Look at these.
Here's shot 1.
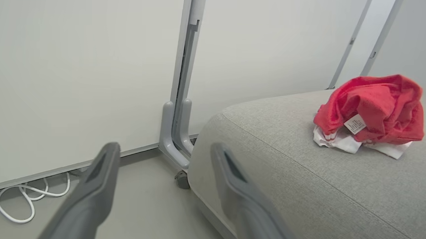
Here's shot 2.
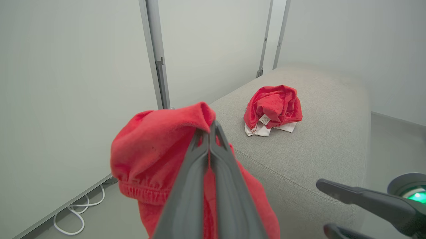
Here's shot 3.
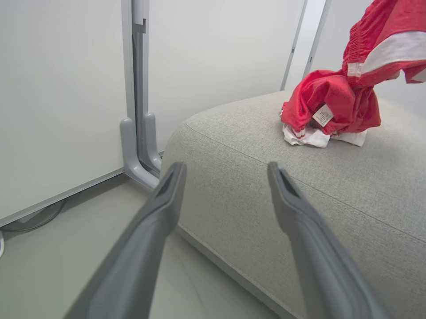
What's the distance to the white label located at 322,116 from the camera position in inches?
13.0 inches
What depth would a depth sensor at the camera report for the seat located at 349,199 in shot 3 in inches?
10.5 inches
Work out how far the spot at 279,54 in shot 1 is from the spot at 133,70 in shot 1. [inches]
26.5 inches
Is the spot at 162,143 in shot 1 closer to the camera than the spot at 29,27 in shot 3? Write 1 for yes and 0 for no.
0
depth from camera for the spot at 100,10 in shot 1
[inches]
21.1 inches
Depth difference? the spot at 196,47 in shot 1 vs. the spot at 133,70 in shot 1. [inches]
4.7 inches
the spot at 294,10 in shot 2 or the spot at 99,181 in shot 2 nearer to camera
the spot at 99,181 in shot 2
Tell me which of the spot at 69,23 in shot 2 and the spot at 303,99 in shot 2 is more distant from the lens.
the spot at 303,99 in shot 2
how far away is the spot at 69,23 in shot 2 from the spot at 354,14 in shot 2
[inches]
55.1 inches
